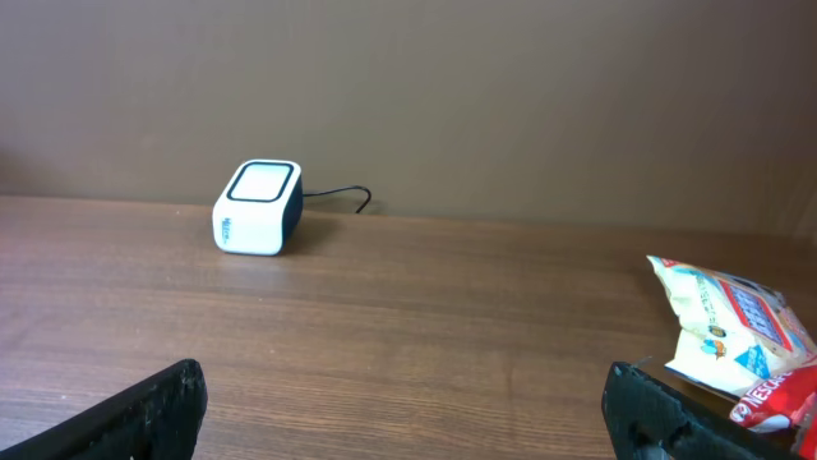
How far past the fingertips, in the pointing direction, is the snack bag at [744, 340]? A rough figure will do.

Close to 19 centimeters.

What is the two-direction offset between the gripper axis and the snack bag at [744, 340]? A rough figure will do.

Go 27 centimeters right and 15 centimeters down.

